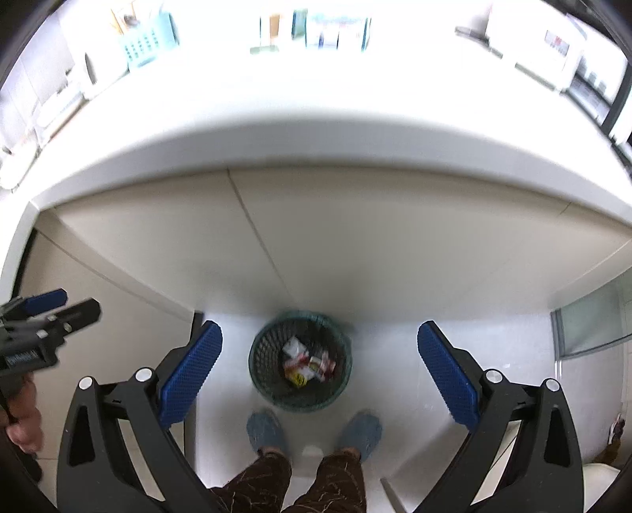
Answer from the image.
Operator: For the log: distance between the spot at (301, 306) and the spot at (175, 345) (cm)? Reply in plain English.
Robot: ~49.9 cm
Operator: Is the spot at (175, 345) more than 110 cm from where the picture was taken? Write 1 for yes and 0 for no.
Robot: 0
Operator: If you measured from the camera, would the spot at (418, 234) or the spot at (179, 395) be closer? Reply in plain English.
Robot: The spot at (179, 395), it seems.
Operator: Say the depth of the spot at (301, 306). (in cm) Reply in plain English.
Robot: 63.4 cm or so.
